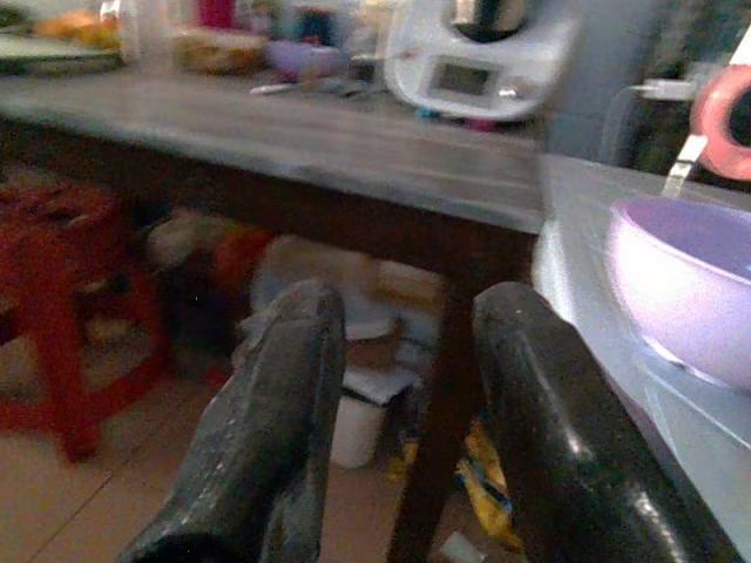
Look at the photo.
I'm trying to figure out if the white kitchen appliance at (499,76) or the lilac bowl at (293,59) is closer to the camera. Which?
the white kitchen appliance
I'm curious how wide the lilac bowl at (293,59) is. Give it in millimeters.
56 millimeters
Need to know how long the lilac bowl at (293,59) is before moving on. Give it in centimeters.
14.8 centimeters
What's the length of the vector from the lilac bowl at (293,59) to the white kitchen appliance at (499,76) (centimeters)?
39.9 centimeters
